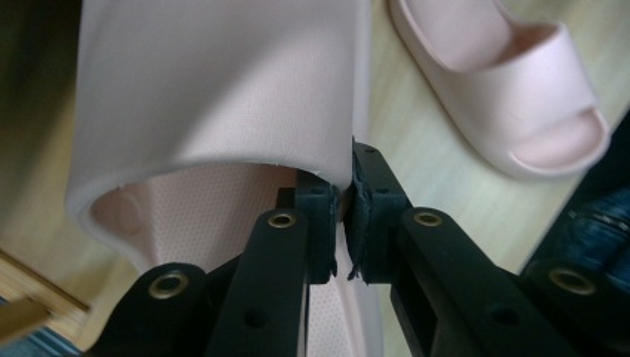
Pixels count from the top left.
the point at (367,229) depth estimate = 88 millimetres.
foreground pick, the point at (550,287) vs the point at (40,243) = The point at (550,287).
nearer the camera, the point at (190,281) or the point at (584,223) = The point at (190,281).
